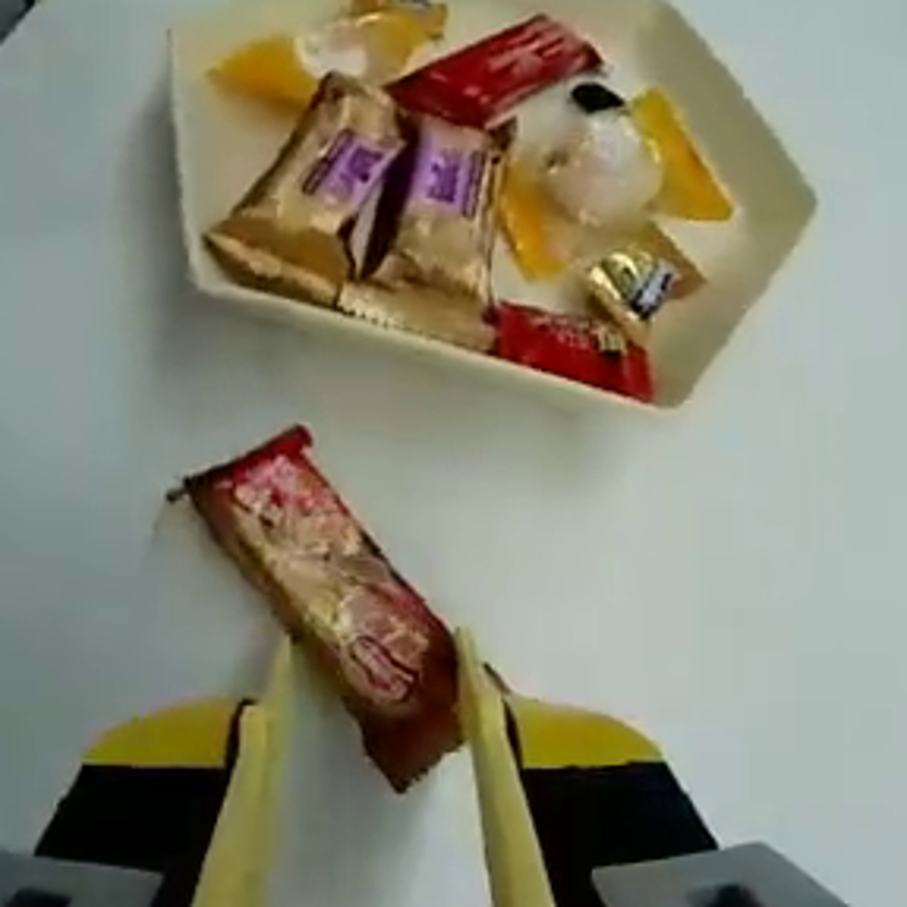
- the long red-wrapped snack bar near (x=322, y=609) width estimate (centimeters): 2.6
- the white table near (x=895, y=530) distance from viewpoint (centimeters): 17.2
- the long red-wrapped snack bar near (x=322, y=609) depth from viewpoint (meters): 0.140
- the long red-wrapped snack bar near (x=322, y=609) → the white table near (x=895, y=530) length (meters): 0.189
